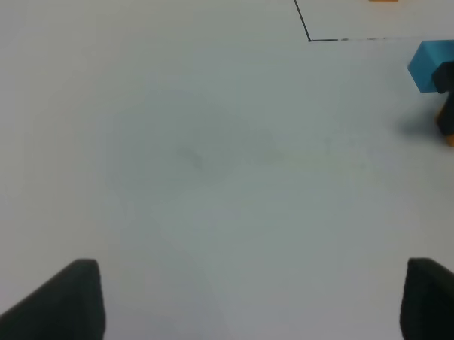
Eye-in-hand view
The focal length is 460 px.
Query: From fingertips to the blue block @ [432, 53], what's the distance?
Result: about 42.1 centimeters
